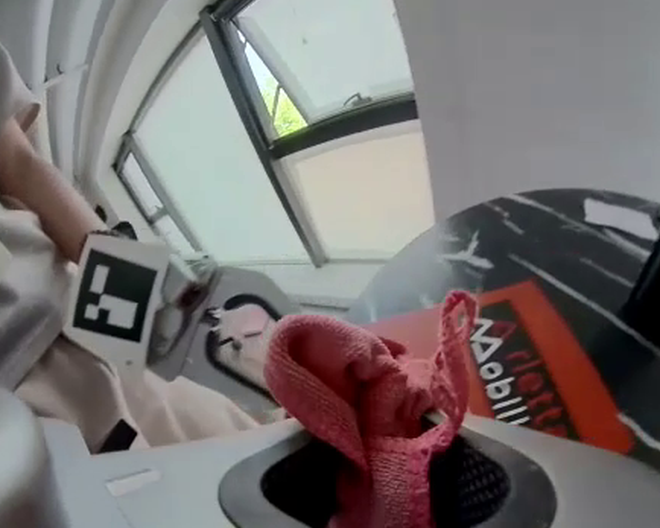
If you measured straight from point 501,321 to the cloth at 362,402 with a ruler, what would you get in inches?

5.9

If you measured straight from point 536,335 to point 199,238 with a ruler, what would you get in inches?

115.6

If you measured straight from point 400,175 to point 540,274 with a ruler, what would you get in inches?

36.7

